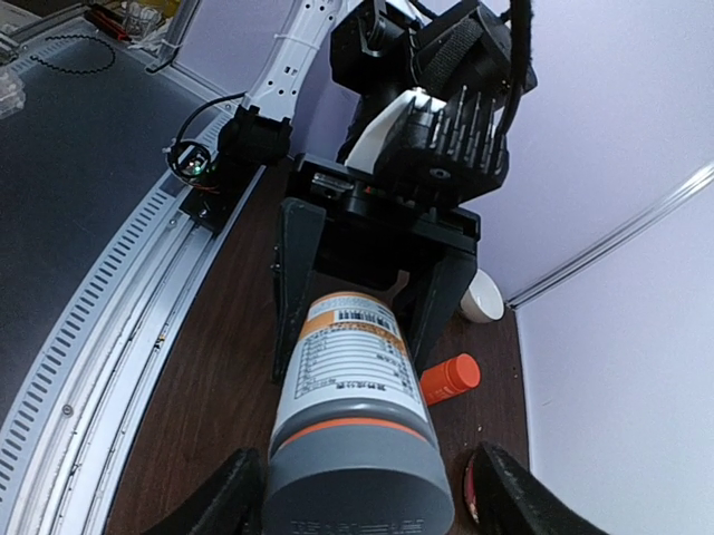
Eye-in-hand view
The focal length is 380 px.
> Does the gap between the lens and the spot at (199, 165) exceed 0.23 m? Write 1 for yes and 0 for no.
1
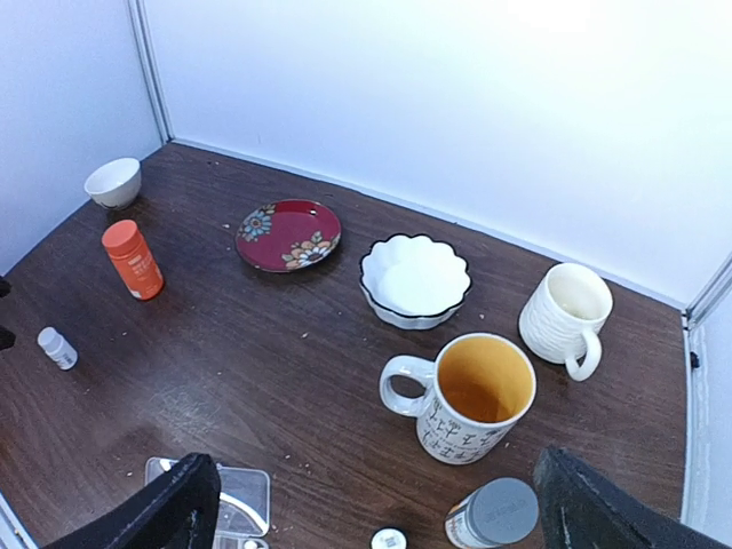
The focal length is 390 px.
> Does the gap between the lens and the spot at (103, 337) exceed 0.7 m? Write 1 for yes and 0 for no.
0
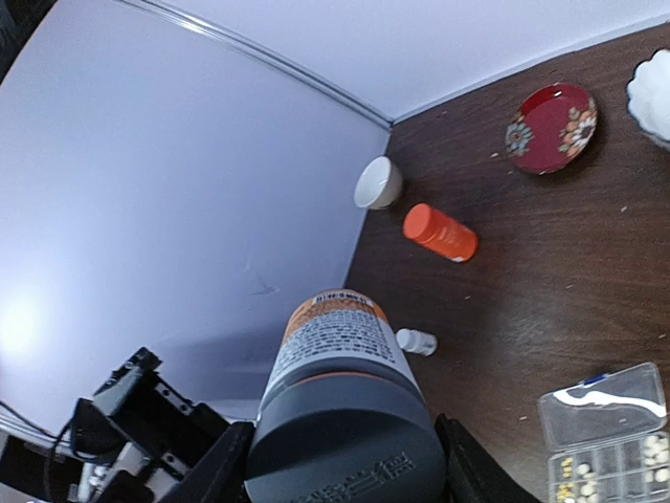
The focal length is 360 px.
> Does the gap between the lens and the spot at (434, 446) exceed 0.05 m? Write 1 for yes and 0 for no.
1
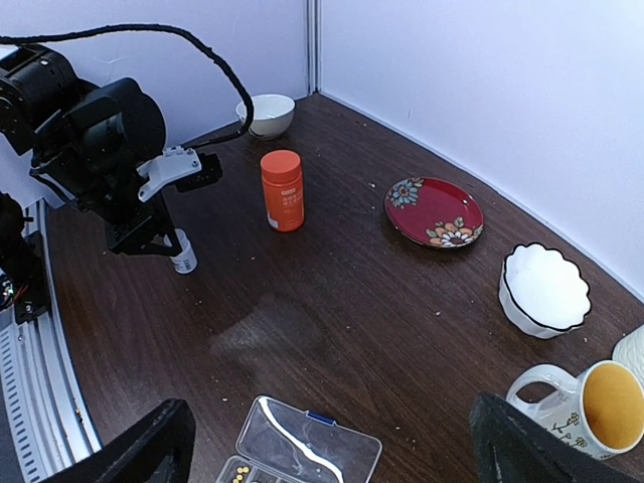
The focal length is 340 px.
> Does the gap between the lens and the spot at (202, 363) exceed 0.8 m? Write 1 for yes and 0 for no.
0
